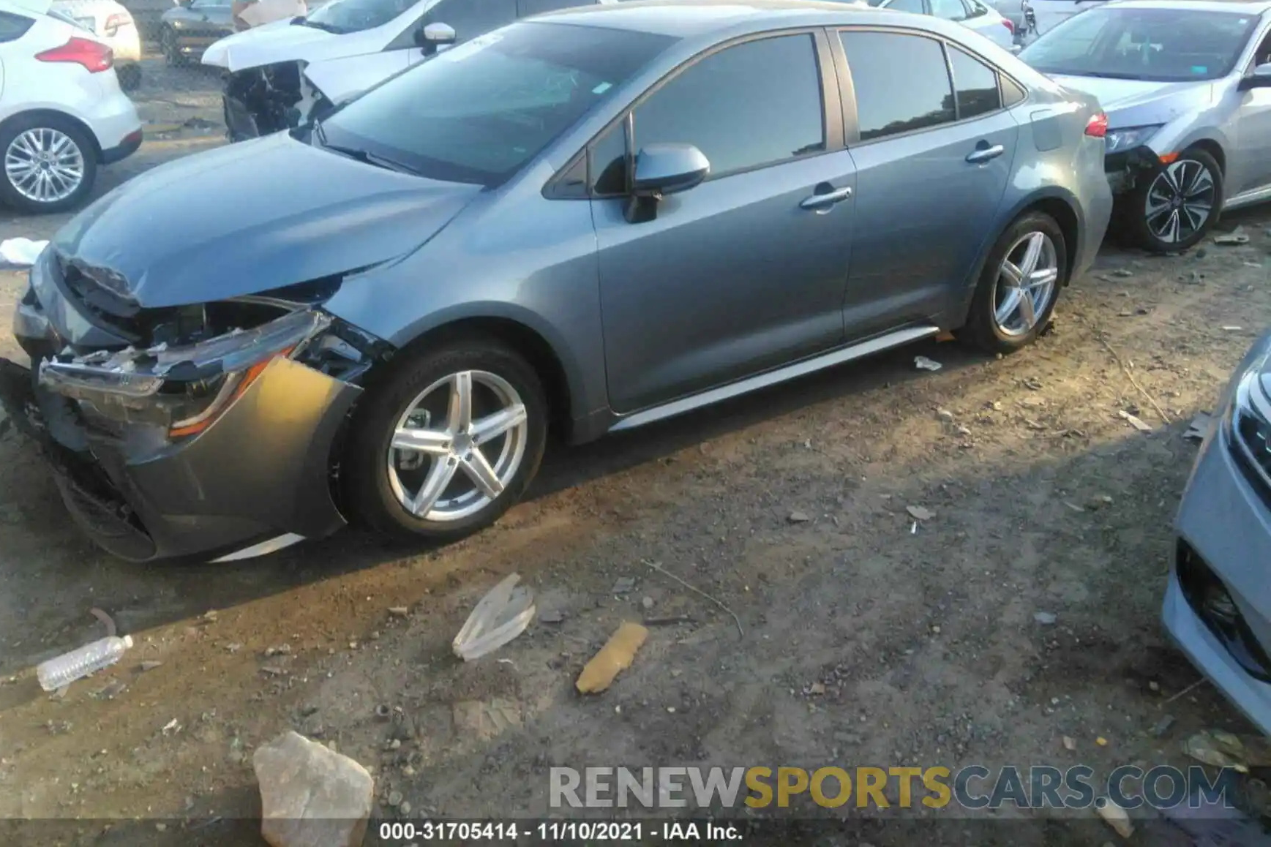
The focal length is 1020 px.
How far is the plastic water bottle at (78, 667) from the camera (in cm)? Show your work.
Edge pixels: (37, 681), (132, 641)
Real span ≈ 29.2 cm
Span in the image = √((132 - 37)² + (681 - 641)²) = 103 px
Depth = focal length · real span / span in the image = 1020 · 29.2 / 103 = 289.2 cm
